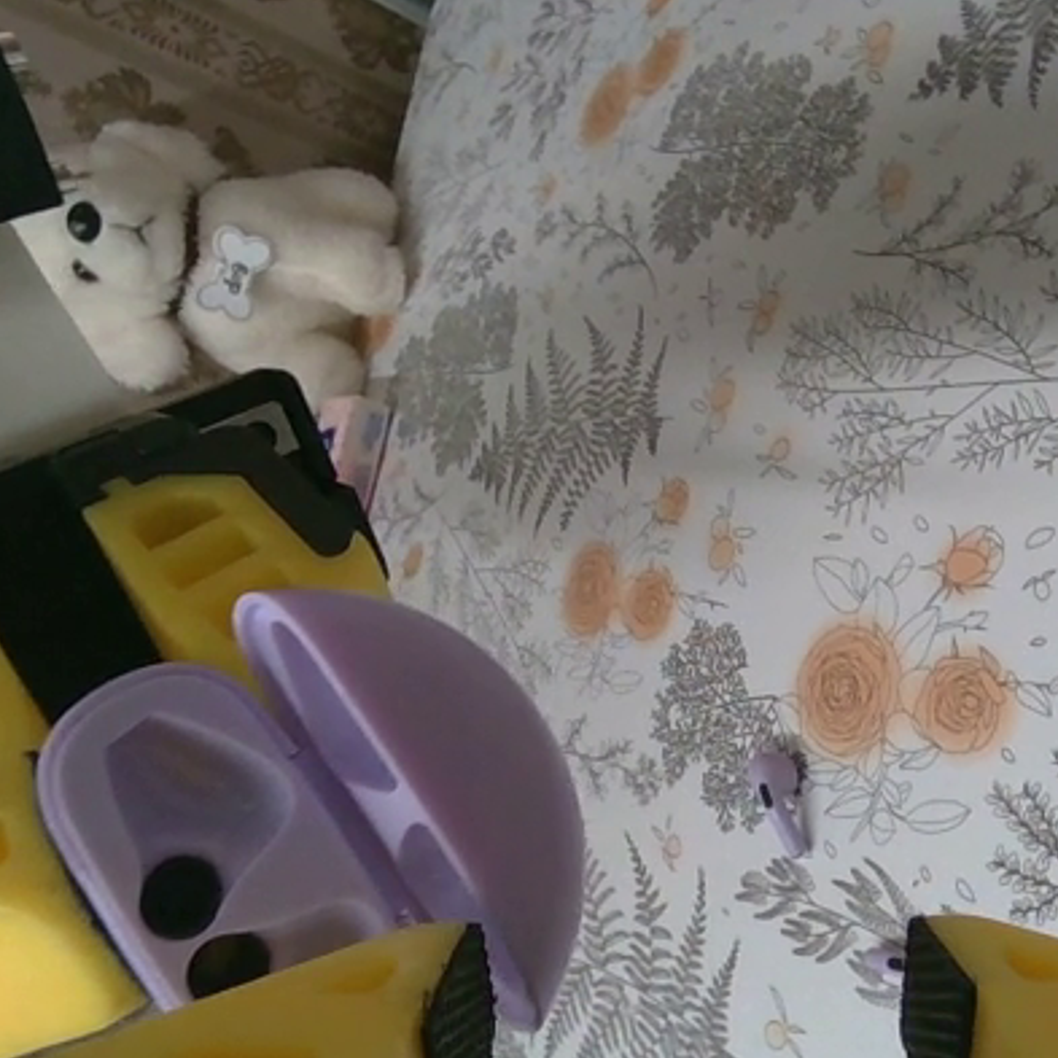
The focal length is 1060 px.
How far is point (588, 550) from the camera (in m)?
0.439
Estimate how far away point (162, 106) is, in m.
0.689
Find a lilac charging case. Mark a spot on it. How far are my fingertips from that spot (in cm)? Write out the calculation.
Where the fingertips would meet: at (699, 967), depth ≈ 9.3 cm
Lilac charging case: at (238, 838), depth ≈ 9.9 cm
Forward = object depth − fingertip depth = 9.9 − 9.3 = 0.6 cm
Right of the fingertips ≈ -4.4 cm
Down from the fingertips ≈ -1.0 cm
Total distance = √(forward² + right² + down²) = √(0.6² + (-4.4)² + (-1.0)²) = 4.6 cm
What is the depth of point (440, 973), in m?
0.079
